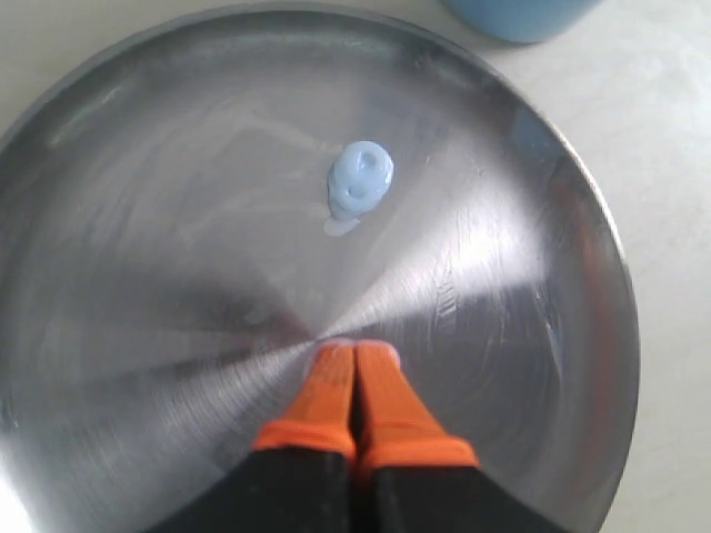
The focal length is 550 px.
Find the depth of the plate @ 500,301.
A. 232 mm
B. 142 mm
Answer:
A.
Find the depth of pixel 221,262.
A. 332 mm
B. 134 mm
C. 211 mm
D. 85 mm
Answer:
C.
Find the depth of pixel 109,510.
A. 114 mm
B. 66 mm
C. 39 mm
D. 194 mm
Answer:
D.
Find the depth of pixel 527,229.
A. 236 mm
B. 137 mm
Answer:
A.
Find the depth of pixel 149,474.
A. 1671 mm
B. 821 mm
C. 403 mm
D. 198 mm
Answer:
D.
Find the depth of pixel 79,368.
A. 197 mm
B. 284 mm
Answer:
A.
